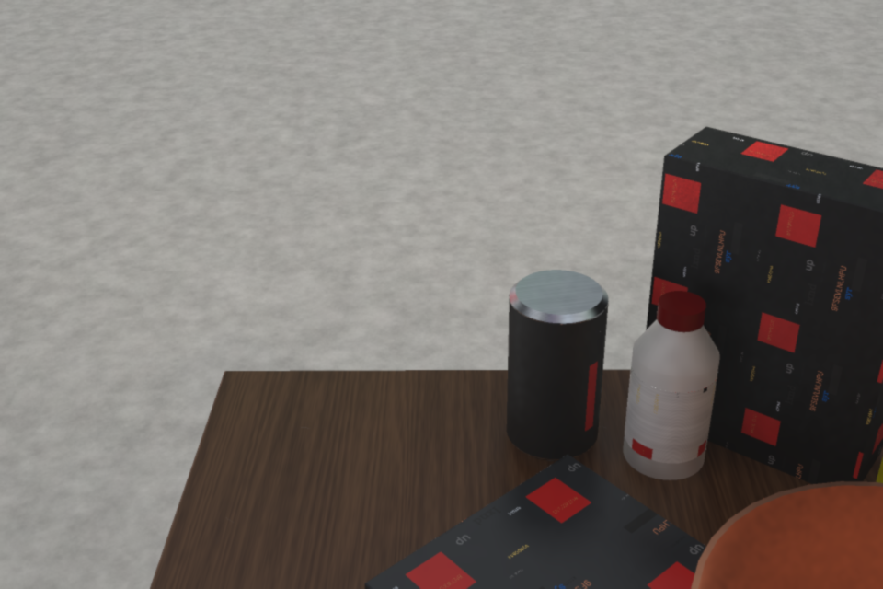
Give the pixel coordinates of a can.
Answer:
(556,363)

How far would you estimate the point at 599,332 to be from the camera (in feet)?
2.177

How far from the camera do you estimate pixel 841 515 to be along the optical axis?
0.527 meters

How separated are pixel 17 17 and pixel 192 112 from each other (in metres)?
1.669

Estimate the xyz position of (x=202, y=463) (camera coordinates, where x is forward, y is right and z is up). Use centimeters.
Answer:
(71.5, -16.9, -12.0)

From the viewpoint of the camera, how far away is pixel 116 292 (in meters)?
2.563

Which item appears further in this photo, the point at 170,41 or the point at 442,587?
the point at 170,41

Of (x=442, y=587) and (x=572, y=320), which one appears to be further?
(x=572, y=320)

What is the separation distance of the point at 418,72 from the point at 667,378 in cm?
345.3

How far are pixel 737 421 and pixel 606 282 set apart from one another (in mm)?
1878

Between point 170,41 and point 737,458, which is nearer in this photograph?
point 737,458

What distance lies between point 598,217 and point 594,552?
91.44 inches

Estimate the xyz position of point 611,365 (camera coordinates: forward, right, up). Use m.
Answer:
(2.251, 0.379, -0.159)

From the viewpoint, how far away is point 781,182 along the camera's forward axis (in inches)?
23.99

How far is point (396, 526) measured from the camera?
2.159 ft

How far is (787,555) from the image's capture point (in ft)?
1.757

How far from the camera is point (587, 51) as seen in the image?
13.602ft

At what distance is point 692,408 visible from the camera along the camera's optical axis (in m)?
0.661
